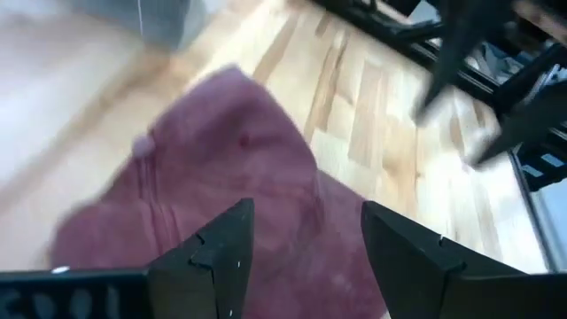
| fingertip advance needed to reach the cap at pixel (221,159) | 0.084 meters |
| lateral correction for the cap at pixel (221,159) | left |
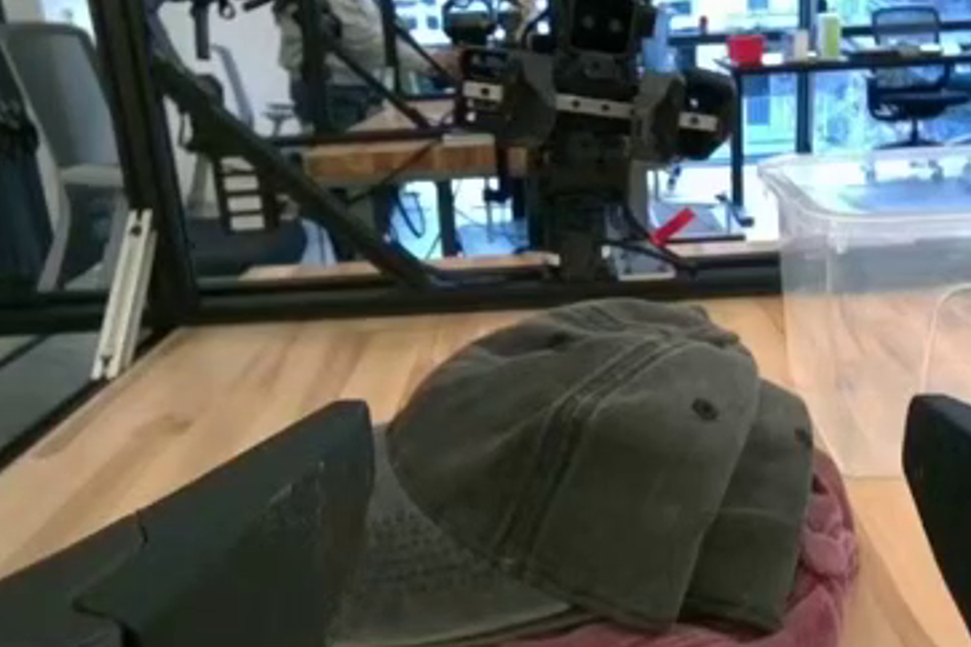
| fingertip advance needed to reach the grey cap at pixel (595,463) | 0.141 meters |
